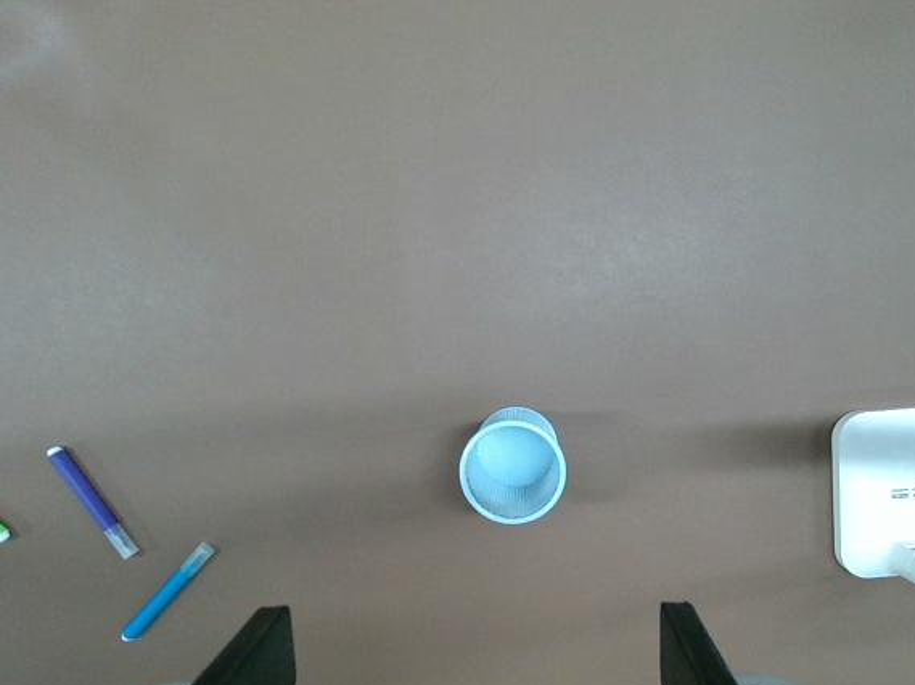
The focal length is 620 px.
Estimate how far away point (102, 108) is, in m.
0.58
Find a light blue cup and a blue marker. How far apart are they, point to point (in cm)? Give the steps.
Light blue cup: pixel (512, 470), depth ~ 60.3 cm
Blue marker: pixel (177, 582), depth ~ 62.9 cm
Offset in the image plane ~ 36.1 cm
Depth offset = 62.9 - 60.3 = 2.6 cm
Total distance = sqrt(offset in the image plane**2 + depth offset**2) = sqrt(36.1**2 + 2.6**2) = 36.2 cm
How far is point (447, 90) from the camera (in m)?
0.57
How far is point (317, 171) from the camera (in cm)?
58.4
